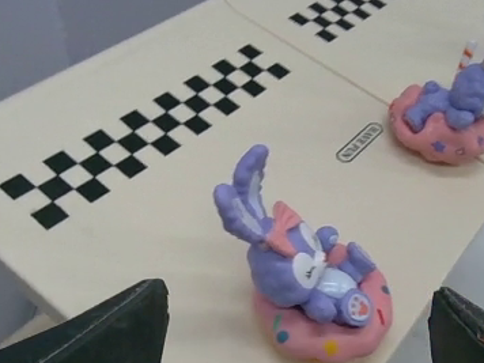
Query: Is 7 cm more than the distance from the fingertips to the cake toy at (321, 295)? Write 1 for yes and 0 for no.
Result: 1
